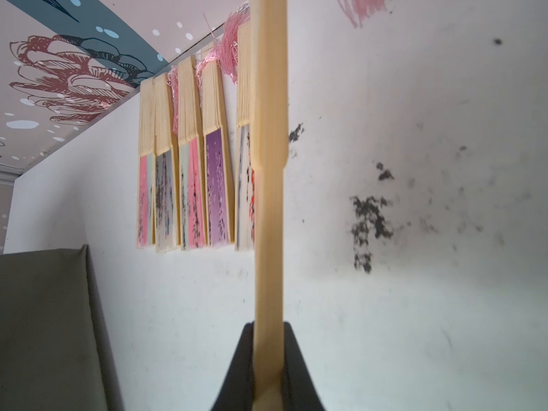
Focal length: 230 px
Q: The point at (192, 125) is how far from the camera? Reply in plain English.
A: The distance between the camera and the point at (192, 125) comes out to 23.5 centimetres.
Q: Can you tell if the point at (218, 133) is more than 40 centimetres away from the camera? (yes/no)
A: No
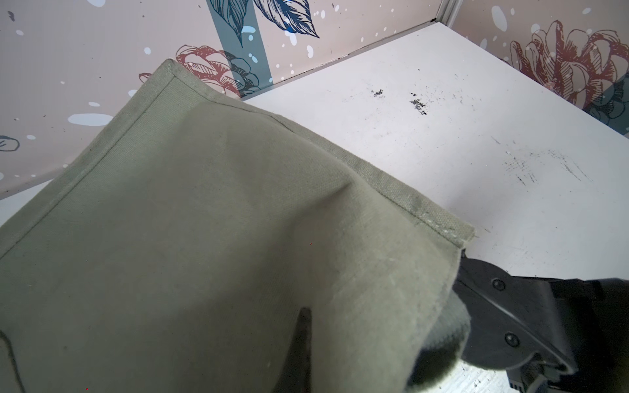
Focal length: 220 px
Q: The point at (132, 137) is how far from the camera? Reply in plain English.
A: The distance between the camera and the point at (132, 137) comes out to 16.8 centimetres.
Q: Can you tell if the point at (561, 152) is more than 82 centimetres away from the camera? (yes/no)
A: No
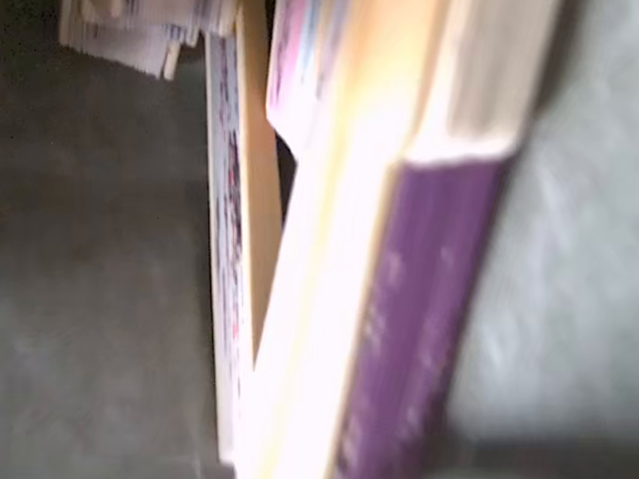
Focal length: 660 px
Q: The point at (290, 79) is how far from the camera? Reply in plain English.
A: The distance between the camera and the point at (290, 79) comes out to 12.9 centimetres.
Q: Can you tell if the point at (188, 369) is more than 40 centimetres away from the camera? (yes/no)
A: No
